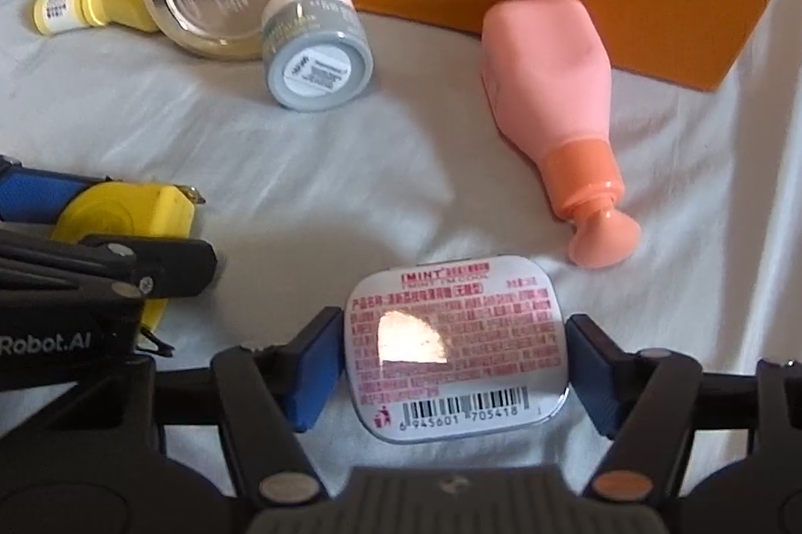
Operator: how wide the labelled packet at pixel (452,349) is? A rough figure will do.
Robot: Around 51 millimetres.
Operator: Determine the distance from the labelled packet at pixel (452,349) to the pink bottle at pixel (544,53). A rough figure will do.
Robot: Around 112 millimetres.
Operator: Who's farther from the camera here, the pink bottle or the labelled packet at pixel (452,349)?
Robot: The pink bottle.
